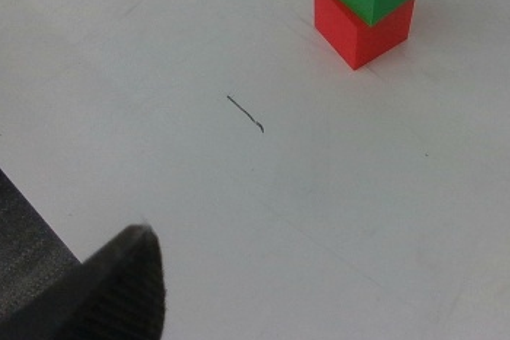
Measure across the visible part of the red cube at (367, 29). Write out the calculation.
True size ≈ 6.8 cm
Edges: (315, 20), (407, 37)
Size in the image = √((407 − 315)² + (37 − 20)²) = 94 px
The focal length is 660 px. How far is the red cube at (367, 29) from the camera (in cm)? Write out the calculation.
Depth = focal length × true size ÷ size in the image = 660 × 6.8 ÷ 94 = 47.7 cm
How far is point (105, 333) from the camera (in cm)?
9.0
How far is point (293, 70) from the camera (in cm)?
47.4
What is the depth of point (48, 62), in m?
0.480
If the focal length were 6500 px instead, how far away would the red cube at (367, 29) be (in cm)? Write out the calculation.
Depth = focal length × true size ÷ size in the image = 6500 × 6.8 ÷ 94 = 470.2 cm
